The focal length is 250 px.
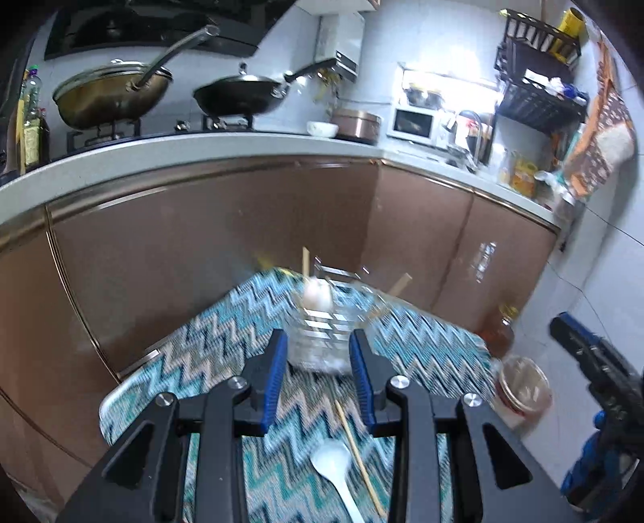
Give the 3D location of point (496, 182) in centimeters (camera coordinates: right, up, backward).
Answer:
(107.5, 53.4, -114.2)

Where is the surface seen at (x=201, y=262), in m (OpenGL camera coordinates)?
(-0.228, 0.015, -0.445)

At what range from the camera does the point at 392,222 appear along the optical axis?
1120 millimetres

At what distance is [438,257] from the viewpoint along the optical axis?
41.40 inches

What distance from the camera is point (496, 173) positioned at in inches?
44.80

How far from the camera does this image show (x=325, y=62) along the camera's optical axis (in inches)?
18.97

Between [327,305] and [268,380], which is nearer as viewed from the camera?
[268,380]

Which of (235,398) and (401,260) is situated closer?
(235,398)

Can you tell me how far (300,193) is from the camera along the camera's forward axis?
63.5 centimetres

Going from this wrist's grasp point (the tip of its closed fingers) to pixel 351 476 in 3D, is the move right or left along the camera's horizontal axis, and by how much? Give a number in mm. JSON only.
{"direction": "right", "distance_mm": 43}

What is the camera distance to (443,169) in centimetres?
88.9

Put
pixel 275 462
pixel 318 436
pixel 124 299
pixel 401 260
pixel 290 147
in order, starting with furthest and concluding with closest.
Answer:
pixel 401 260 > pixel 290 147 > pixel 124 299 > pixel 318 436 > pixel 275 462

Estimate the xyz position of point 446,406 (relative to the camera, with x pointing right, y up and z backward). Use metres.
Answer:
(0.043, -0.046, -0.066)

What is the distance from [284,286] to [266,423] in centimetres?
52.3

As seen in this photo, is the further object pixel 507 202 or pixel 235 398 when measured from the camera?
pixel 507 202

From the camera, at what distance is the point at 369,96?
136.0 cm

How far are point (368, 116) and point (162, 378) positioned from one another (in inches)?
59.86

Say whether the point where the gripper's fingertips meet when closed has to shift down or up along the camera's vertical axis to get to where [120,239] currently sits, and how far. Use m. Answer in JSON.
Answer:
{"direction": "up", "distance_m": 0.081}

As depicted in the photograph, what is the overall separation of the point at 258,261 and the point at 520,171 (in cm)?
147.9

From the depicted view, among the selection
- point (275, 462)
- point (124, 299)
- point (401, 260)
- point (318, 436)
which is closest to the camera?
point (275, 462)

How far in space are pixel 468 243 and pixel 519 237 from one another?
0.25 metres

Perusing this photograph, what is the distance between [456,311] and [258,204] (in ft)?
3.44

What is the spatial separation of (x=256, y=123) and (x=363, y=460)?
1290 millimetres

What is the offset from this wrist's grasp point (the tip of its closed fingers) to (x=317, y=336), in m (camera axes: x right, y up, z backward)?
(-0.001, -0.059, -0.215)

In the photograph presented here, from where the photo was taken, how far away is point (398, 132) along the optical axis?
137.5cm

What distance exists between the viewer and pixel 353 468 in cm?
24.4

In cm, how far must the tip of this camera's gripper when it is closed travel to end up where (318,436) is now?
24.9
